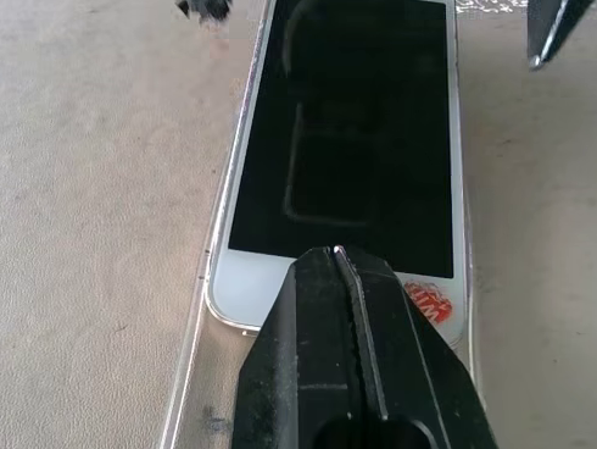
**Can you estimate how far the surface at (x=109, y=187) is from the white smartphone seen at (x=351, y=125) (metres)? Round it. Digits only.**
0.07

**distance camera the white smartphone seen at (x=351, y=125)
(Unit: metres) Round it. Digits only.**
0.12

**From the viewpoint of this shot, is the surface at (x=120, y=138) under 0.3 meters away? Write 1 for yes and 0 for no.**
1

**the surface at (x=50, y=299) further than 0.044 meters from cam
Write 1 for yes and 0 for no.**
1

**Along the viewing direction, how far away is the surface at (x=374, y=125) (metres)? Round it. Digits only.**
0.12

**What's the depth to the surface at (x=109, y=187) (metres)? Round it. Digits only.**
0.13

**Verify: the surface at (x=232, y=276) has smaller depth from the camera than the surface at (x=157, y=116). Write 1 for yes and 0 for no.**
1

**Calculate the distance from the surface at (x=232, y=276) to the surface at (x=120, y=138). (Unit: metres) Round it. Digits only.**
0.07

